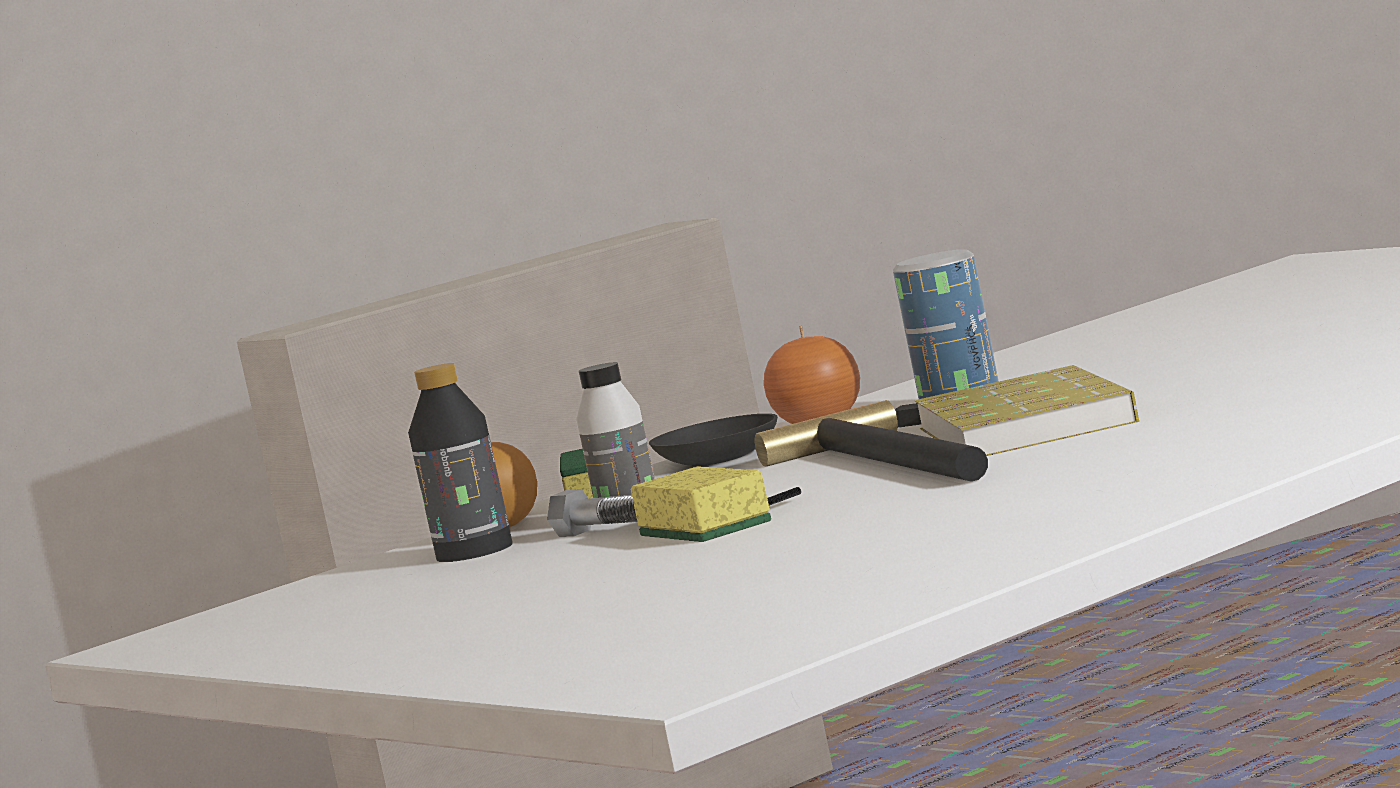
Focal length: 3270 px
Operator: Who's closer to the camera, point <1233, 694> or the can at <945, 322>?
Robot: The can at <945, 322>.
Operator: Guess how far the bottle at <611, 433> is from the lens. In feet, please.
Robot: 7.9 feet.
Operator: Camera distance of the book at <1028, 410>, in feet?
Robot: 7.8 feet.
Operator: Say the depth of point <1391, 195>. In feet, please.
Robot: 18.6 feet.
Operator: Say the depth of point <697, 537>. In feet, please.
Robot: 7.4 feet.
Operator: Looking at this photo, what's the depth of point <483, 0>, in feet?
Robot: 17.1 feet.
